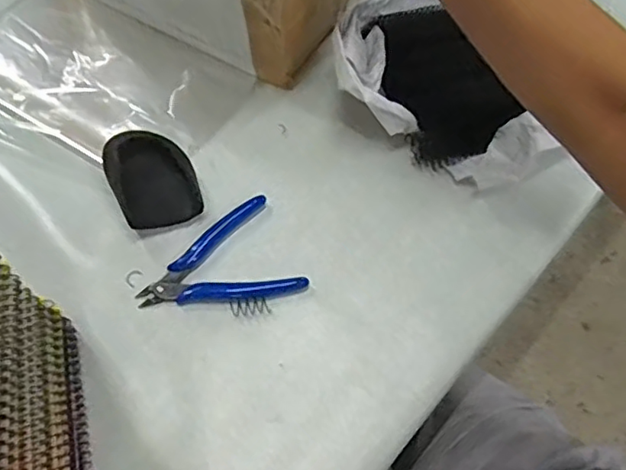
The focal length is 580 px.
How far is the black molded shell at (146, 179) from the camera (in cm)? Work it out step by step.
Endpoints: (131, 130), (170, 226)
Real span ≈ 8.3 cm
Span in the image = √((170 − 131)² + (226 − 130)²) = 104 px
Depth = focal length × real span ÷ span in the image = 580 × 8.3 ÷ 104 = 46.3 cm
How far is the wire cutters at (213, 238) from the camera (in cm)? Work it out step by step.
Endpoints: (135, 298), (309, 282)
Real span ≈ 13.2 cm
Span in the image = √((309 − 135)² + (298 − 282)²) = 175 px
Depth = focal length × real span ÷ span in the image = 580 × 13.2 ÷ 175 = 43.7 cm
